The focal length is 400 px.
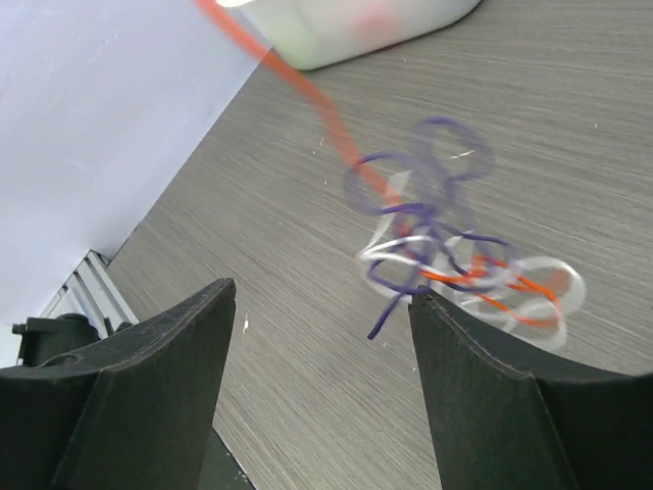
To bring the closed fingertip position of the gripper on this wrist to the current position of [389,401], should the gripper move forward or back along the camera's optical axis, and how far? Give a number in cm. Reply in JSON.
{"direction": "forward", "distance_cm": 18.2}

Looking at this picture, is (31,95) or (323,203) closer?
(323,203)

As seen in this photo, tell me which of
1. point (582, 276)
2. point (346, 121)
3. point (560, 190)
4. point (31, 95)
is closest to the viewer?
point (582, 276)

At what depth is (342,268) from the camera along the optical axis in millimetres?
411

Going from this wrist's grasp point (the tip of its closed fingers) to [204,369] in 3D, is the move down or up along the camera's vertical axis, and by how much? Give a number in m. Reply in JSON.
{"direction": "down", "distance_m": 0.018}

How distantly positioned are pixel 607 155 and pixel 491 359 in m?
0.331

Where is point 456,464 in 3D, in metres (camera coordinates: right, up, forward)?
(0.031, -0.054, 0.097)

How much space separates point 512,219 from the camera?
343 mm

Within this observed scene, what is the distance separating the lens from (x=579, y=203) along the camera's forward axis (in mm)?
321

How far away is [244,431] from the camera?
388mm

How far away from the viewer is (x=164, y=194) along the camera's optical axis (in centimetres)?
64.0

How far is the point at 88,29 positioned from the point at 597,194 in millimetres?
657

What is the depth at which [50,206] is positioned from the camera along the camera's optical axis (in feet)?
2.016

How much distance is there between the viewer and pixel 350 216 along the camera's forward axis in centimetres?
43.4

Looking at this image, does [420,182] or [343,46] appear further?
[343,46]

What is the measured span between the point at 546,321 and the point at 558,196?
0.107 meters

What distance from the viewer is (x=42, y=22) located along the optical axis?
522mm

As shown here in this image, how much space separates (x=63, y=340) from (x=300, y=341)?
0.229 meters

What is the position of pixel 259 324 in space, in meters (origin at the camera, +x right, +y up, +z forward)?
(-0.074, -0.086, 0.433)

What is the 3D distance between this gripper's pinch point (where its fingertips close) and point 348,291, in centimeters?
24.9

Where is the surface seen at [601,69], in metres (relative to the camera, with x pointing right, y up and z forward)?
(0.249, 0.159, 0.360)

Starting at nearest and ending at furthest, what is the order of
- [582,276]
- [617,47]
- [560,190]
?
[582,276] < [560,190] < [617,47]

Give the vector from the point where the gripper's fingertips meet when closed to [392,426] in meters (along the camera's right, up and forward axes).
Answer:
(0.055, -0.129, 0.172)

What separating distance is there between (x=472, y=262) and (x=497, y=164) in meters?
0.100

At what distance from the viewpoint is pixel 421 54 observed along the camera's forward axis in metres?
0.484

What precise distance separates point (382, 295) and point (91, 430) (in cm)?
32.7

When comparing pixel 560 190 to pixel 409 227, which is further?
pixel 409 227
